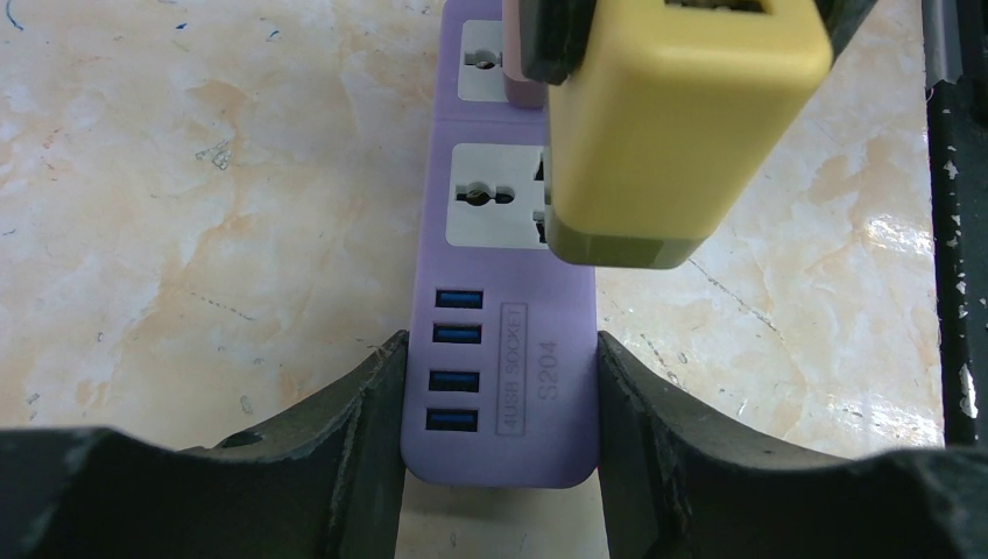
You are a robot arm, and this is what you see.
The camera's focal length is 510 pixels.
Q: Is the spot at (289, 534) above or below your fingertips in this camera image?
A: below
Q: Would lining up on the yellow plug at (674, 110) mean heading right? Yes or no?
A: yes
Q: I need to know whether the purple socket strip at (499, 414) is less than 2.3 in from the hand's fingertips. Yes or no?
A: yes
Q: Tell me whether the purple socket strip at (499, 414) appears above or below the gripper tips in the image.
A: below
